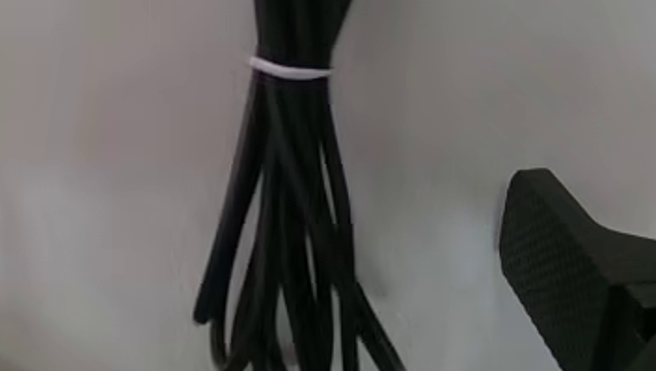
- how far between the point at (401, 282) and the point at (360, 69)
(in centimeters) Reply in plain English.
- The distance of the point at (401, 282) from the point at (360, 69) is about 4.5 cm.
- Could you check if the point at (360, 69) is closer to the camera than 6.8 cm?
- no
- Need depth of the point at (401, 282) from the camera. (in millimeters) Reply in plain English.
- The estimated depth of the point at (401, 282) from the camera is 175 mm.
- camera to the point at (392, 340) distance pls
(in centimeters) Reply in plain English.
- In this image, the depth of the point at (392, 340) is roughly 17.8 cm.
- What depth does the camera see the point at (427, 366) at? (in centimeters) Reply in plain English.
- The camera is separated from the point at (427, 366) by 17.9 cm.
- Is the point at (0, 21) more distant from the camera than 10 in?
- no
